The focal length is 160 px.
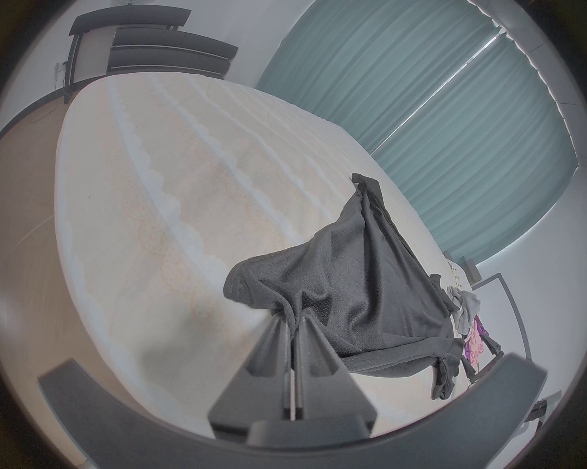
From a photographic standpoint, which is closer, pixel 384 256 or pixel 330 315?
pixel 330 315

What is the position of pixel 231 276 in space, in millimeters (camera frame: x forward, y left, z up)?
(95, 39, -27)

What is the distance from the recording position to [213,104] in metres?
0.193

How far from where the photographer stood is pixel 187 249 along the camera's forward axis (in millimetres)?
88

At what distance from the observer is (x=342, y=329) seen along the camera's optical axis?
115 millimetres

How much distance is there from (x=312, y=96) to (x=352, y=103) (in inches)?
17.17

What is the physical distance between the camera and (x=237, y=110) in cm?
22.3

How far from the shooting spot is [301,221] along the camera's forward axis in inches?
6.43

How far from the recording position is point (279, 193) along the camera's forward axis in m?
0.166

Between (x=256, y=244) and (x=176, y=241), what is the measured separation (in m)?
0.057

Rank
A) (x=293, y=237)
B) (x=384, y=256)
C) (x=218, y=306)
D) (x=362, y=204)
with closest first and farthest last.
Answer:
(x=218, y=306)
(x=293, y=237)
(x=384, y=256)
(x=362, y=204)

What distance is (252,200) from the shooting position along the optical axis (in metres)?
0.140

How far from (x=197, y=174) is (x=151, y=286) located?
9.5cm

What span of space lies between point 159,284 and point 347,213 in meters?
0.223

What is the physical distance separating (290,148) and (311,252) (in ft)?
0.643

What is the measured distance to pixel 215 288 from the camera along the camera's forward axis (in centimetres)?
8.8

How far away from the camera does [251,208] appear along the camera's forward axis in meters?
0.135

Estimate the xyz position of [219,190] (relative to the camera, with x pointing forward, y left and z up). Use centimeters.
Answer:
(12.4, 6.2, 3.7)

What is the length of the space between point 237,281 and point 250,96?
17.14 inches

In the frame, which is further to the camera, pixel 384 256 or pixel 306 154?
pixel 306 154

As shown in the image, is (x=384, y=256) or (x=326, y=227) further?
(x=384, y=256)

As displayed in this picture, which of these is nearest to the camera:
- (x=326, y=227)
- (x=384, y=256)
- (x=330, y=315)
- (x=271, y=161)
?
(x=330, y=315)

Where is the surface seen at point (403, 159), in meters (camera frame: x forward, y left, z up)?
(1.199, -1.019, 0.696)
